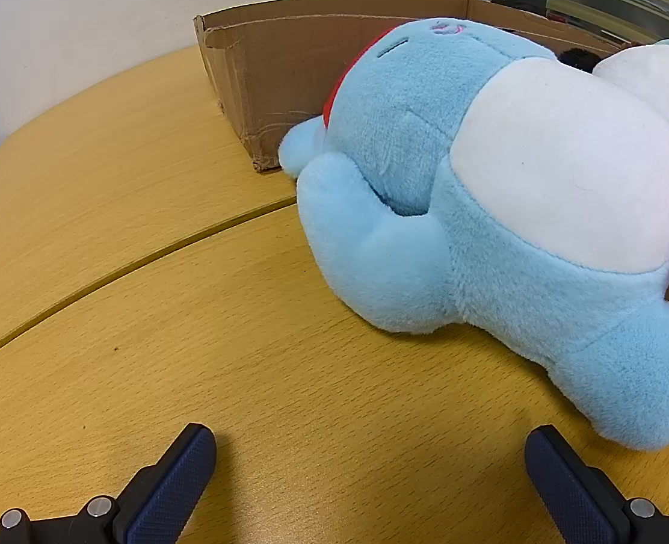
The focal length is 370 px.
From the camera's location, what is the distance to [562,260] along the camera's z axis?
3.19 inches

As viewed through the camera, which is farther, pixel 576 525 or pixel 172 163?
pixel 172 163

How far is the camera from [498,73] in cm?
8.7

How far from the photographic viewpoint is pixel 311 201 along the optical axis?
0.397 ft

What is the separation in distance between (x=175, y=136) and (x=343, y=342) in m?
0.246

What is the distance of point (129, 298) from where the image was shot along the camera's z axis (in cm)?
15.5

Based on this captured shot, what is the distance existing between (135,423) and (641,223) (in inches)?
6.80

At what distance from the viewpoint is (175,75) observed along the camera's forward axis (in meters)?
0.465

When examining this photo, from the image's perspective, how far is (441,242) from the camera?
10.4 cm

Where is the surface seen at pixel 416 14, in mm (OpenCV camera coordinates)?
(108, -388, 443)

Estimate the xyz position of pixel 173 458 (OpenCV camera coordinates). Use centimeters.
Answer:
(-4.5, 4.8, 8.3)

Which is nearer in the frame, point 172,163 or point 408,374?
point 408,374

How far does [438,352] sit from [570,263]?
0.062 m

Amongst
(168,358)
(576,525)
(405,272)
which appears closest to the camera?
(576,525)

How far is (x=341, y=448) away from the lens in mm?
105

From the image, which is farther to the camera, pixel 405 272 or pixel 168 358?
pixel 168 358

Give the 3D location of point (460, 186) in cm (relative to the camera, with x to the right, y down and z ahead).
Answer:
(3.4, -2.4, 9.5)

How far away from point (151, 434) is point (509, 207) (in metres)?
0.135

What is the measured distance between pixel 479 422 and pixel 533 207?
2.84 inches

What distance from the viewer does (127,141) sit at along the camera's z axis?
293 mm

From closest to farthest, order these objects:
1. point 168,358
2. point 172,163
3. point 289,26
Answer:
1. point 168,358
2. point 289,26
3. point 172,163

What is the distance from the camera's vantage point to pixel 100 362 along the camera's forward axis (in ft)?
0.436

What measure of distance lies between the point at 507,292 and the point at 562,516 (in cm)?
6.4
